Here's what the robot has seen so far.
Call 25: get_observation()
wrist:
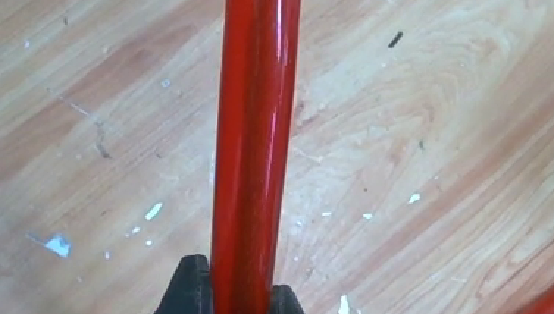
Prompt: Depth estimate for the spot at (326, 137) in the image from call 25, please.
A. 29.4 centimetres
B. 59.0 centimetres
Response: A

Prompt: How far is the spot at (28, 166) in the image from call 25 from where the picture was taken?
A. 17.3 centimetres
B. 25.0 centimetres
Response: B

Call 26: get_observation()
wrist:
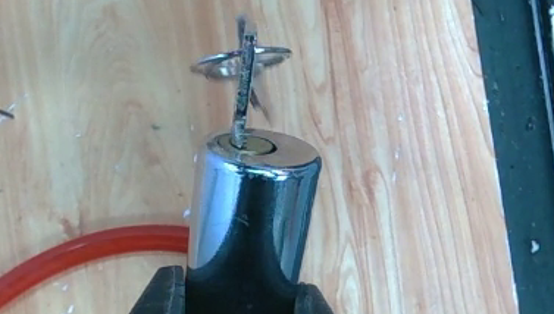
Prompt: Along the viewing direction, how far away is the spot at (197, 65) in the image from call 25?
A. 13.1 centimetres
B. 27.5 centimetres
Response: B

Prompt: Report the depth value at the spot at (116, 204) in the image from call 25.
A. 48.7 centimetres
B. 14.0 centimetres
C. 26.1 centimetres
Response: C

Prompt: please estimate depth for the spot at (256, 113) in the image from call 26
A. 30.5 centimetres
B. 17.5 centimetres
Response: A

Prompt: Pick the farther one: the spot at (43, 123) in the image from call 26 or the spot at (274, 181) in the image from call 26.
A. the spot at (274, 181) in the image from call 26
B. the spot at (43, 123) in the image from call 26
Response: B

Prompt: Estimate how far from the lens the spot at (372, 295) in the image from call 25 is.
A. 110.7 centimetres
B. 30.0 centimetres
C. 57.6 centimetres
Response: B

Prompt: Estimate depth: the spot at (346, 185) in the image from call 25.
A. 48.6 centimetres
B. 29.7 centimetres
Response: B

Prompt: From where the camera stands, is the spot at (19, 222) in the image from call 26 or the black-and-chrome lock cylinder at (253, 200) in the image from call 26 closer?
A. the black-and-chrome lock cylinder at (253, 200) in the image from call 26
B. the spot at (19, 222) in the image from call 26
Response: A

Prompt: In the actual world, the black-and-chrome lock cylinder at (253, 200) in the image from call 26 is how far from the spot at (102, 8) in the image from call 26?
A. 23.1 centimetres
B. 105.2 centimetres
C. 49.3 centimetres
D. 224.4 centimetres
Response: A

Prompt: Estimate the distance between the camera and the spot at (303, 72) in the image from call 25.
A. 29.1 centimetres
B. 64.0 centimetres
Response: A

